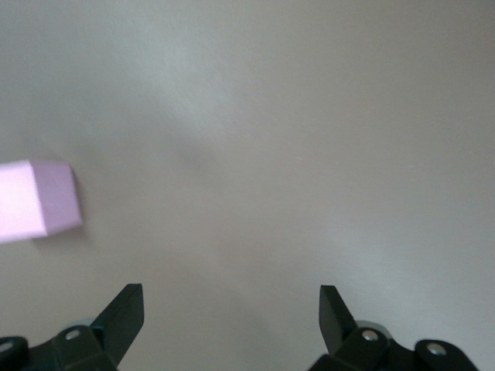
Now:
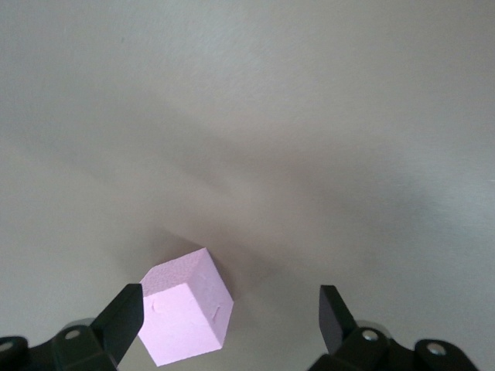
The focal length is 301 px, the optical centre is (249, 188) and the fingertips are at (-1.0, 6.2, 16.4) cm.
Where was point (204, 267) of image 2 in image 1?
[59, 171]
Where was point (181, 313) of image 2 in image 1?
[18, 191]
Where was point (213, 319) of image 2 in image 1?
[49, 213]
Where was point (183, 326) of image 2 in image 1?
[15, 200]
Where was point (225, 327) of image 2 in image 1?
[59, 226]
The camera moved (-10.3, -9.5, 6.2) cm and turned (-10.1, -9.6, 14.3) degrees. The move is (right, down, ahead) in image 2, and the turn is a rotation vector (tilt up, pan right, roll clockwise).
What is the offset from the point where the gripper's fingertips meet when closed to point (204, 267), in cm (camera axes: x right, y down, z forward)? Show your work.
Same point in image 1: (59, 171)
Lens distortion: small
Without the rotation = (59, 171) rotated by (10.1, 9.6, -14.3) degrees = (116, 160)
Shift in y = 160 - 267 = -107 px
Pixels from centre = 160 - 188 = -28 px
Depth = (focal length * move down - pixels from centre * move ahead) / shift = (301 * (-9.5) - (-28) * 6.2) / (-107) = (-2859.5 - (-173.6)) / (-107) = -2685.9 / (-107) = 25.1 cm
Right of the camera = (x - centre x) * depth / focal length = (204 - 249) * 25.1 / 301 = -3.8 cm
Down from the camera = (y - centre y) * depth / focal length = (267 - 188) * 25.1 / 301 = 6.6 cm
Offset = (right, down, depth) - fingertips = (-3.8, 6.6, 25.1) - (-1.0, 6.2, 16.4) = (-2.8, 0.4, 8.7) cm
Would closing now pinch that exact spot? no
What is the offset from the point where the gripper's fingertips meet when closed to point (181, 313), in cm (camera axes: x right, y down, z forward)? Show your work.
Same point in image 1: (18, 191)
Lens distortion: small
Without the rotation = (18, 191) rotated by (10.1, 9.6, -14.3) degrees = (90, 186)
Shift in y = 186 - 313 = -127 px
Pixels from centre = 186 - 188 = -2 px
Depth = (focal length * move down - pixels from centre * move ahead) / shift = (301 * (-9.5) - (-2) * 6.2) / (-127) = (-2859.5 - (-12.4)) / (-127) = -2847.1 / (-127) = 22.4 cm
Right of the camera = (x - centre x) * depth / focal length = (181 - 249) * 22.4 / 301 = -5.1 cm
Down from the camera = (y - centre y) * depth / focal length = (313 - 188) * 22.4 / 301 = 9.3 cm
Offset = (right, down, depth) - fingertips = (-5.1, 9.3, 22.4) - (-1.0, 6.2, 16.4) = (-4.1, 3.1, 6.0) cm
Would closing now pinch that exact spot? no
